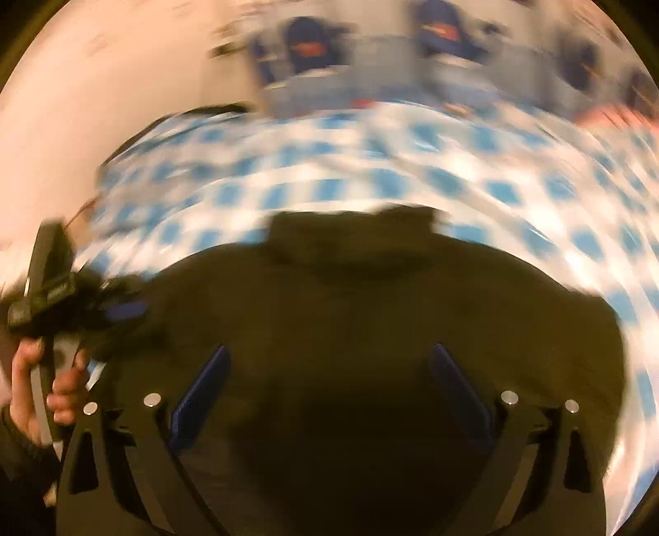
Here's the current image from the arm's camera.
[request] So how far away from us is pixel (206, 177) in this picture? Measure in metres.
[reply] It's about 0.529 metres away.
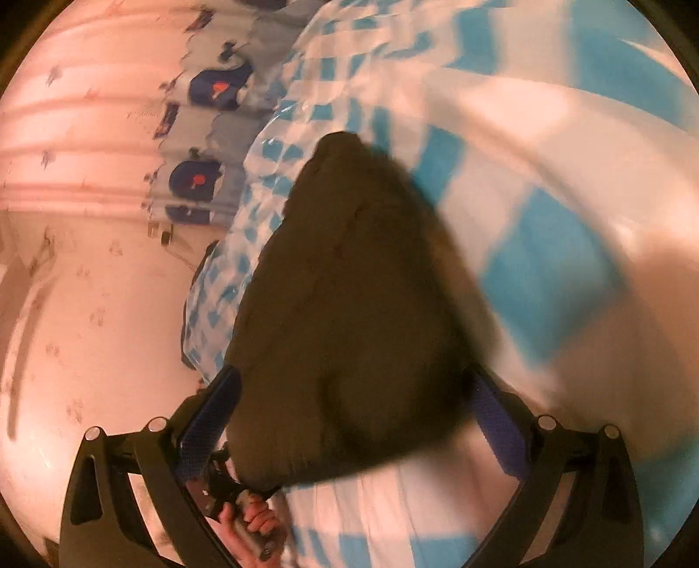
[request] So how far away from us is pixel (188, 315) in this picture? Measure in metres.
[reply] It's about 0.934 metres away.
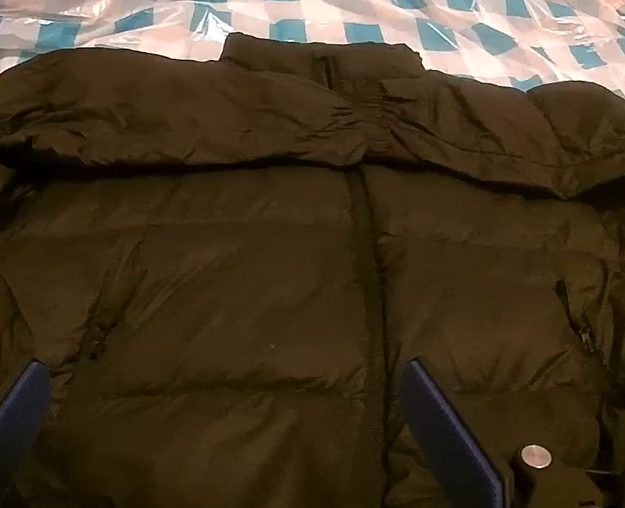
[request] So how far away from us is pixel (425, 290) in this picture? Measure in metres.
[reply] It's about 0.251 metres away.
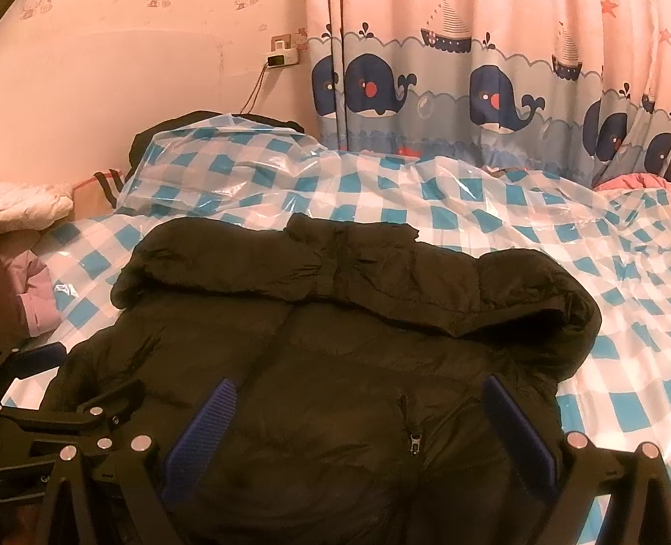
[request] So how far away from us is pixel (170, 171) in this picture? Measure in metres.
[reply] It's about 0.635 metres away.
